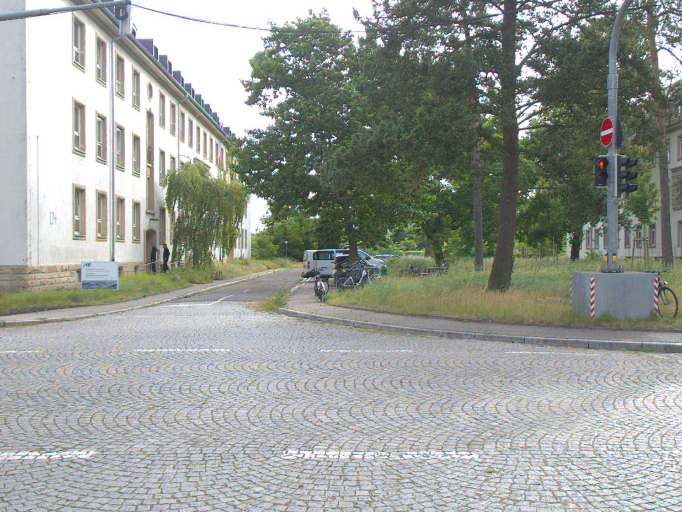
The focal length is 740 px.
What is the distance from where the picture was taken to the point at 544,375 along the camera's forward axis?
29.8 feet

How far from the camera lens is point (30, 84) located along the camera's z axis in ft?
88.5

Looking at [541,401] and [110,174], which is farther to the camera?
[110,174]

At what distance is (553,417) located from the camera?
22.7 feet

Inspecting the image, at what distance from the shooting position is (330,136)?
3380cm

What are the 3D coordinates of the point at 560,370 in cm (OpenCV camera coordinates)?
(282, 140, 941)

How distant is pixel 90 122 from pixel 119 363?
83.0ft

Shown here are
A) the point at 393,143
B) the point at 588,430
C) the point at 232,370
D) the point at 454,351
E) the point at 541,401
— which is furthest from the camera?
the point at 393,143

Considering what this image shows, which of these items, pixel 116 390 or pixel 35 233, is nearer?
pixel 116 390

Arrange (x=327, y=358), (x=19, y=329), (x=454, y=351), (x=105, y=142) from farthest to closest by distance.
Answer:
(x=105, y=142) → (x=19, y=329) → (x=454, y=351) → (x=327, y=358)

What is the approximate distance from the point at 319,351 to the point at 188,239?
1408 inches

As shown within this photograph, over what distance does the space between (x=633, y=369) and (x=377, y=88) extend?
43.9 feet

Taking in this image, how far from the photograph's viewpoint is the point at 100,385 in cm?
873

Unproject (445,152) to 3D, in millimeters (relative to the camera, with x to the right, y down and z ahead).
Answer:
(2763, -2608, 19390)

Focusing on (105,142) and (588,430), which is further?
(105,142)

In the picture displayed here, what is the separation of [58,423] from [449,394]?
12.9 ft

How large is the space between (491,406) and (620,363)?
3.82 m

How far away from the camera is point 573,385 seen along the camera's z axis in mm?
8444

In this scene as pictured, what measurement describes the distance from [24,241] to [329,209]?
17.0 m

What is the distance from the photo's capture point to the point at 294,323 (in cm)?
1741

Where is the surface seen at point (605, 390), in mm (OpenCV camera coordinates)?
(2949, 1434, 8167)

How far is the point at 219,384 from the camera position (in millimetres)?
8652

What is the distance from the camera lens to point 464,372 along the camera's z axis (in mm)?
9375
